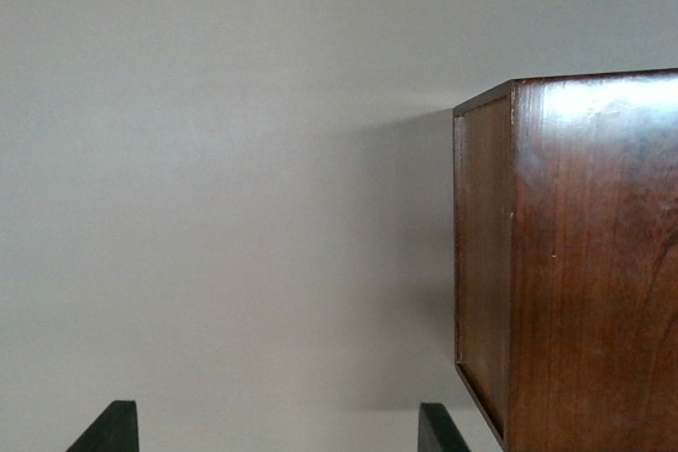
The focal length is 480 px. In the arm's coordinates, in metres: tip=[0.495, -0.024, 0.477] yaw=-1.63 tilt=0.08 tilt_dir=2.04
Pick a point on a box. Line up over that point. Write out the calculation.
Box: pixel (599, 267)
Spot straight below the gripper: (326, 247)
Error right in the picture ≈ 0.246 m
Error up in the picture ≈ 0.009 m (as if seen from straight overhead; perspective puts the point's pixel below the landing spot)
Picture right, in the arm's axes = (cos(yaw), sin(yaw)) = (cos(-1.63), sin(-1.63)) = (-0.059, -0.998)
Picture up, in the arm's axes = (-sin(yaw), cos(yaw)) = (0.998, -0.059)
Move = error right × picture right + error up × picture up = 0.246 × (-0.059, -0.998) + 0.009 × (0.998, -0.059) = (-0.006, -0.246) m
Goal = tip + move = (0.495, -0.024) + (-0.006, -0.246) = (0.489, -0.270) m
Length of the move = √((-0.006)² + (-0.246)²) = 0.246 m
Lined up before the move (within 0.02 m)? 0.246 ≥ 0.02, so no
